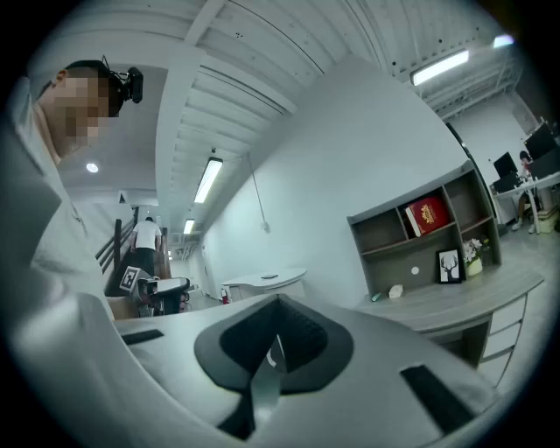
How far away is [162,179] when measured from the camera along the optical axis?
5.209ft

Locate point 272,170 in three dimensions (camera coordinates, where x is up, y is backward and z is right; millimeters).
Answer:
(626, -1511, -106)

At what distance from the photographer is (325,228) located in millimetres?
1068

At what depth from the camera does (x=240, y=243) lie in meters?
2.063

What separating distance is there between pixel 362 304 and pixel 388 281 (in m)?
0.248

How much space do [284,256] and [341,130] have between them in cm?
131.9

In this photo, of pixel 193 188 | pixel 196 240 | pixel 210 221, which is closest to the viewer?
pixel 193 188

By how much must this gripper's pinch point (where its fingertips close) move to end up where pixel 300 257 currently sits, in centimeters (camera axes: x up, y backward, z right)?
(-28.9, -113.7, 19.2)

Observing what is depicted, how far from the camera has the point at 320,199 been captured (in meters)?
1.092

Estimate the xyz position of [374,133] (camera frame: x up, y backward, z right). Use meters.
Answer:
(0.660, -0.743, 0.692)

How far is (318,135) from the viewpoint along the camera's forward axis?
3.530ft

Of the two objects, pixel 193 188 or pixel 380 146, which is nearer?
pixel 380 146

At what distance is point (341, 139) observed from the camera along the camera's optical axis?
0.929 meters

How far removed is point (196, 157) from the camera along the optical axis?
162.0cm

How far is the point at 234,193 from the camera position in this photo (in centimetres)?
217.7

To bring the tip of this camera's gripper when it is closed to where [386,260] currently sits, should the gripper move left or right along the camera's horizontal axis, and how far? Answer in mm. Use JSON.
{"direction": "right", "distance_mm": 714}

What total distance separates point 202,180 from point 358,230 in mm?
1970

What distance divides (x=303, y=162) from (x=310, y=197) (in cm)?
36.2

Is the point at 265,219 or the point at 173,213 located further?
the point at 173,213

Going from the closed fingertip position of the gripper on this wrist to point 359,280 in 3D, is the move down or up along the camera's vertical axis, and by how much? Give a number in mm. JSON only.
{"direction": "down", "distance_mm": 384}

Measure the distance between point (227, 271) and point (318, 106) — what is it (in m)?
2.966

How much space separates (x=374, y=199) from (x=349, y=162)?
1.120ft

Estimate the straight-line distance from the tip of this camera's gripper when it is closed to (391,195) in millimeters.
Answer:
983

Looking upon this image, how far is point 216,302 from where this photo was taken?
323.0 centimetres

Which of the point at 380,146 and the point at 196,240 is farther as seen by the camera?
the point at 196,240

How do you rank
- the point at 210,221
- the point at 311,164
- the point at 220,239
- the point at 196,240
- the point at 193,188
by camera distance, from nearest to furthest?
the point at 311,164 → the point at 193,188 → the point at 220,239 → the point at 210,221 → the point at 196,240

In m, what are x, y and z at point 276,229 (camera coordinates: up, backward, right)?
(-0.082, -1.480, -0.060)
